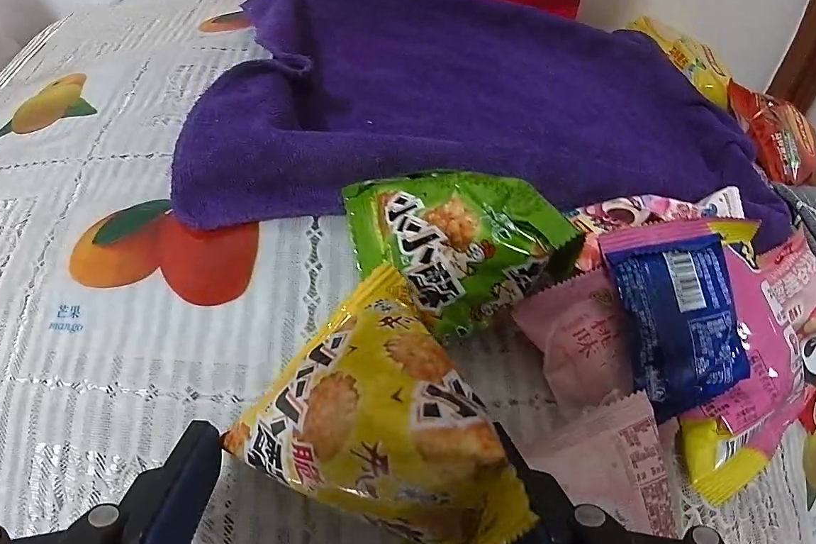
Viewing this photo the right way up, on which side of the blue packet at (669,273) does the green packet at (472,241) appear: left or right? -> left
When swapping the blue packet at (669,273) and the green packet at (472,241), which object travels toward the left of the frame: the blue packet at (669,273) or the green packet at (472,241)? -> the blue packet
